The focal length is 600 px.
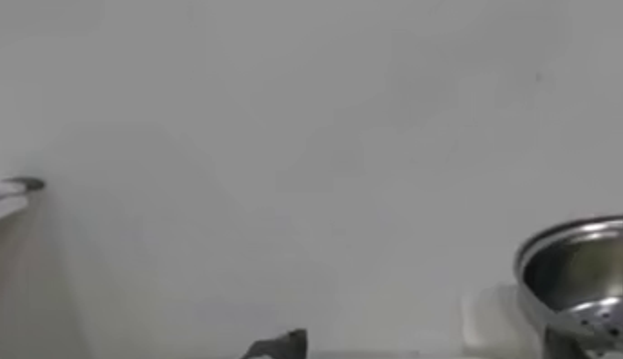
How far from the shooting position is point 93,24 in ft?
2.147

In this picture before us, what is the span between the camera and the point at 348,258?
681 millimetres

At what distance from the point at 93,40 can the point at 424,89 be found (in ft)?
1.144

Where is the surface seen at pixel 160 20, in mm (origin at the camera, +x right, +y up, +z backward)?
(-152, 162, -645)

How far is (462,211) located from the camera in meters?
0.653

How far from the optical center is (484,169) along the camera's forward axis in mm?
639

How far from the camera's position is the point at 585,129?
2.019ft

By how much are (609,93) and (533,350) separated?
397 mm

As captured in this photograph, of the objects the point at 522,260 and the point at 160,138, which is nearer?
the point at 522,260

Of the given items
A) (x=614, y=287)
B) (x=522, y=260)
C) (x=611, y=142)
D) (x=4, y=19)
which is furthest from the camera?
(x=4, y=19)

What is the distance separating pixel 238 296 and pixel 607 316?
1.361ft

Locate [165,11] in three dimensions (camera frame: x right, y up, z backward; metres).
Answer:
(-0.146, 0.171, -0.642)

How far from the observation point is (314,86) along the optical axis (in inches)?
25.24

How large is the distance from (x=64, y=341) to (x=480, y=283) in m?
0.496

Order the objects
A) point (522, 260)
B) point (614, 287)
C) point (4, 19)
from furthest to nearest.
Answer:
point (4, 19) → point (614, 287) → point (522, 260)

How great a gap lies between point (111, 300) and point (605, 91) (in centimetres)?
60.5

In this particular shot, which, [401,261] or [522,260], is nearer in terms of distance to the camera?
[522,260]

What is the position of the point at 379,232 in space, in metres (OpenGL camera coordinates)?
(0.078, -0.061, -0.670)

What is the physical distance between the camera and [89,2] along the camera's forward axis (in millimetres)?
650

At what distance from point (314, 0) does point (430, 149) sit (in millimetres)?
196

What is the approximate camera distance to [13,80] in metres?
0.678

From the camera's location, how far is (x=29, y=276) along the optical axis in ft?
2.386
